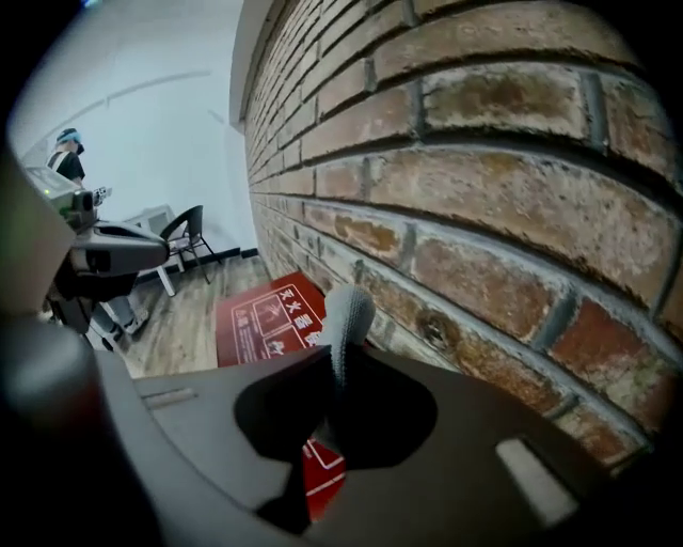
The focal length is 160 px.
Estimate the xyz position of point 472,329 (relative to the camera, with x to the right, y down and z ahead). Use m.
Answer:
(0.103, 0.048, 0.102)

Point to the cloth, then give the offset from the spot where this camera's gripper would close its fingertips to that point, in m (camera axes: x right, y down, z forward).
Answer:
(347, 319), offset (0.011, -0.019, -0.004)

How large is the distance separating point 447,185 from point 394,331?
162 millimetres

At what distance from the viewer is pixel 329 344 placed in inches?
3.84

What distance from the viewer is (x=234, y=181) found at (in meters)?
1.35

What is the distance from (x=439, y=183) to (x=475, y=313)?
0.329ft

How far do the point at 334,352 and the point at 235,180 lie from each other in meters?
1.90

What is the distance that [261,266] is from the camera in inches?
61.06

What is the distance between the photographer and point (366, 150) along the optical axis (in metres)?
0.14

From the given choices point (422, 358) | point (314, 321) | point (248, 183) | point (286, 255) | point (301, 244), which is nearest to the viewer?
point (422, 358)

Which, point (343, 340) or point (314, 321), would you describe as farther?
point (314, 321)

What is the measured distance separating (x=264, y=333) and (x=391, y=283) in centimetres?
19.0

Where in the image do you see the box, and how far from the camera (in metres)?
[267,319], 0.237 metres

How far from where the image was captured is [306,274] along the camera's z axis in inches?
15.97

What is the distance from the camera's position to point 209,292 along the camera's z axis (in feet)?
3.74

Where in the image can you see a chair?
(188, 231)

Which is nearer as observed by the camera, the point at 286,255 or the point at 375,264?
the point at 375,264

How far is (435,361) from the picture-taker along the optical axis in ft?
0.45

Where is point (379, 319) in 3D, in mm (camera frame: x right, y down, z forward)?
(50, 68, 202)

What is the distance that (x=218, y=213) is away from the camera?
4.791 feet
